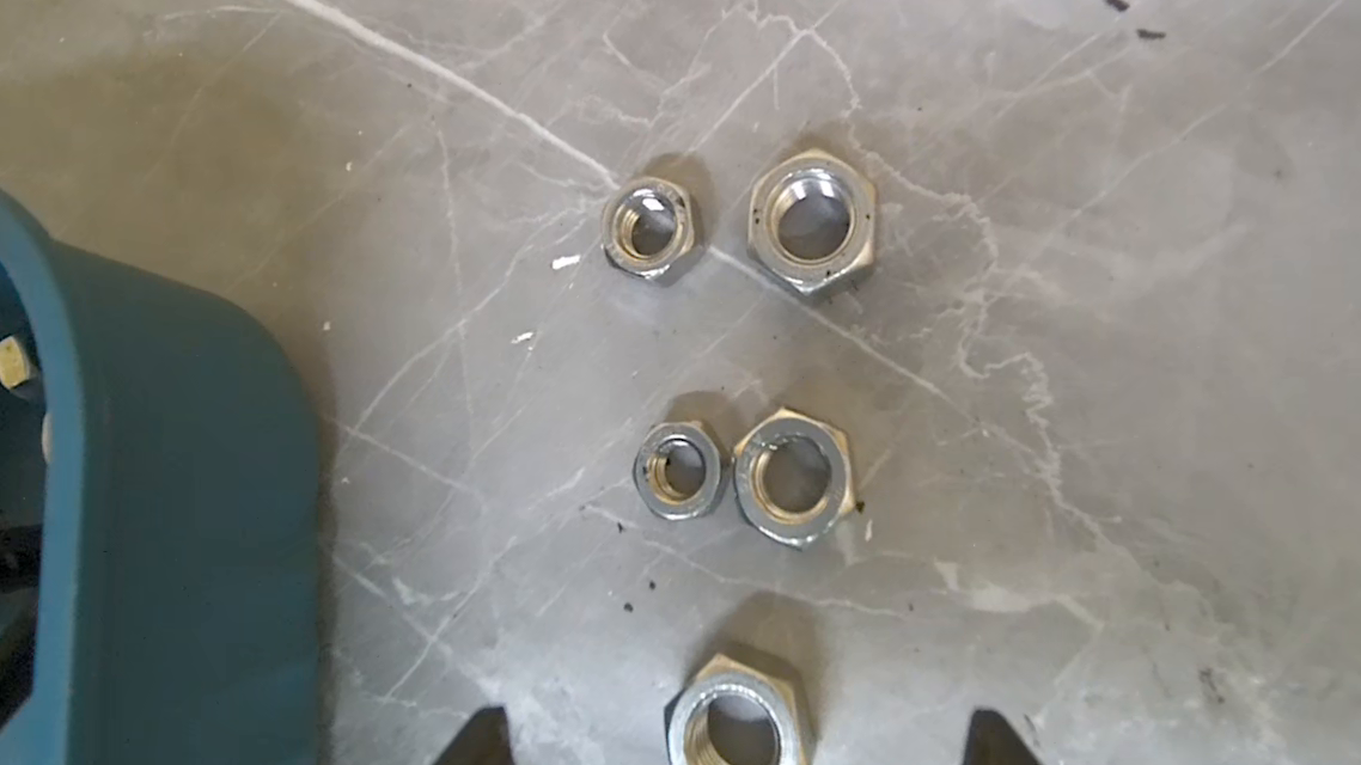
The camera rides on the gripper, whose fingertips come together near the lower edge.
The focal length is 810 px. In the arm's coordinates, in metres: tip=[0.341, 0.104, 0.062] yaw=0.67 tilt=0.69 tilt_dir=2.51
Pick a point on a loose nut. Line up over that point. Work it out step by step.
Loose nut: at (733, 746)
Spot straight below the gripper: (794, 648)
Offset right in the image ~ -0.011 m
Offset up in the image ~ -0.016 m
Image right, in the arm's axes = (cos(yaw), sin(yaw)) = (cos(0.67), sin(0.67)) = (0.784, 0.621)
Image up, in the arm's axes = (-sin(yaw), cos(yaw)) = (-0.621, 0.784)
Move = offset right * image right + offset up * image up = -0.011 * (0.784, 0.621) + (-0.016) * (-0.621, 0.784) = (0.001, -0.019) m
Target = tip + move = (0.341, 0.104) + (0.001, -0.019) = (0.342, 0.085) m
Length of the move = sqrt(0.001**2 + (-0.019)**2) = 0.019 m
Lined up already (within 0.02 m)? 0.019 < 0.02, so yes
